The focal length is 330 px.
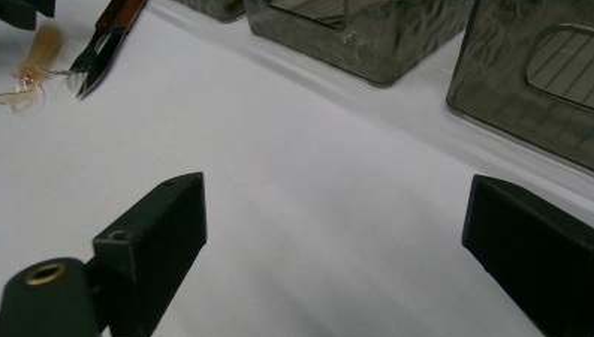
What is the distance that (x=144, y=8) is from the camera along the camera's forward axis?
363 mm

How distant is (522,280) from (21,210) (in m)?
0.233

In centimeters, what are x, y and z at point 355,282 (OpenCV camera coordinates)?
(2.4, 4.6, 13.3)

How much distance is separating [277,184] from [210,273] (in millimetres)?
55

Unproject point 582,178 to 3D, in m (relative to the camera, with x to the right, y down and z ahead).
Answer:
(0.137, 0.005, 0.153)

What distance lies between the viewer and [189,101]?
0.232 m

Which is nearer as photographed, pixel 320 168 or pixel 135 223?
pixel 135 223

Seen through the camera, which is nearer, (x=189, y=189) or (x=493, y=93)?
(x=189, y=189)

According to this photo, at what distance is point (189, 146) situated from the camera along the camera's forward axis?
201mm

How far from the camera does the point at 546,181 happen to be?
0.154m

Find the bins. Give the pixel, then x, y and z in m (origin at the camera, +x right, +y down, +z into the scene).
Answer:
(359, 30), at (0.039, -0.086, 0.201)

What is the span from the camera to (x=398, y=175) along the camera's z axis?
0.544 feet

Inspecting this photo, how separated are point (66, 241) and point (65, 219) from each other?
1.6 cm

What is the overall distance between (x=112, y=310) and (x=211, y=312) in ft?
0.248

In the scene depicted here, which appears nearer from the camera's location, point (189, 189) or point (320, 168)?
point (189, 189)

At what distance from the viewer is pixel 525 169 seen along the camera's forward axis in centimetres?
16.0

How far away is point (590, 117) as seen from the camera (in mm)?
142

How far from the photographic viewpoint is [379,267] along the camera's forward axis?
0.136 m
